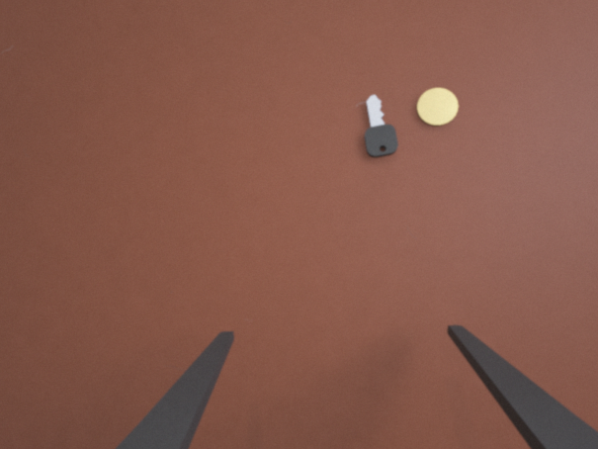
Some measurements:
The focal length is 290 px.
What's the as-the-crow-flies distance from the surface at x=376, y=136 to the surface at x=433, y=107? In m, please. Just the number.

0.038

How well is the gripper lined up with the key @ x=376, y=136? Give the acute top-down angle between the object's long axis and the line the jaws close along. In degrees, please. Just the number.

84

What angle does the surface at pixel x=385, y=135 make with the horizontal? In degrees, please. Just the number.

0

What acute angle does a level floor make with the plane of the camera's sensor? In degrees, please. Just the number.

13

